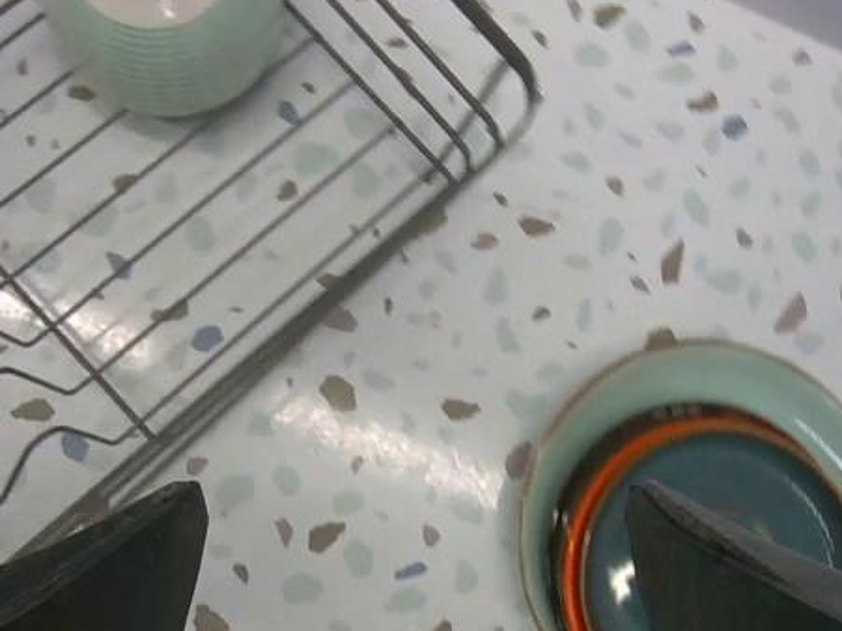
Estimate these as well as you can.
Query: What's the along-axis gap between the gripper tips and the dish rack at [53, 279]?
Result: 0.195 meters
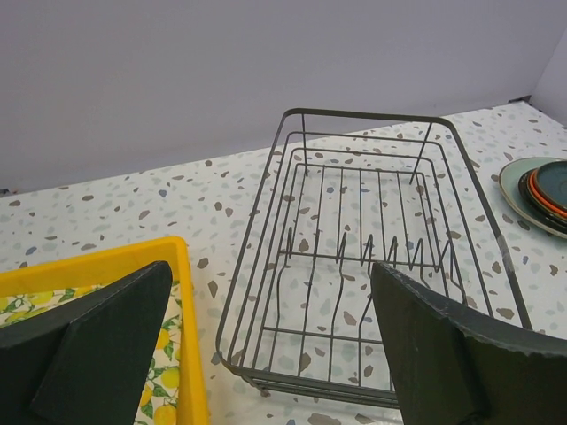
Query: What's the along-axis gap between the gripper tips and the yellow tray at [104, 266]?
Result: 0.148 meters
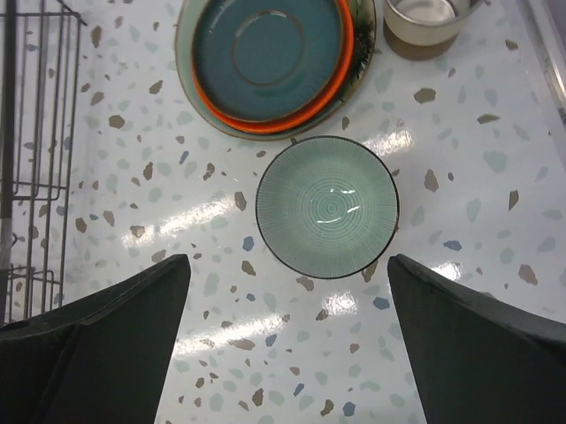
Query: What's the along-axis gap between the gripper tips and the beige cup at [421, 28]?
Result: 0.192 meters
